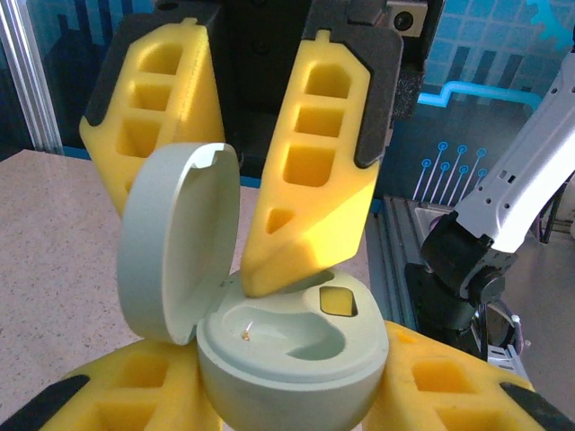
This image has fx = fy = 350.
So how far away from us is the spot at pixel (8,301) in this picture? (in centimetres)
41 centimeters.
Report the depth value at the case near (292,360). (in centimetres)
6 centimeters.
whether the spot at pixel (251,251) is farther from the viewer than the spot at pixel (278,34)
No.
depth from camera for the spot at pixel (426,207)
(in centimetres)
70 centimeters.
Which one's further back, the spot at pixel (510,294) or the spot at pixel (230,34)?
The spot at pixel (510,294).
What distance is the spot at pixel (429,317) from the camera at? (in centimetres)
44 centimeters.
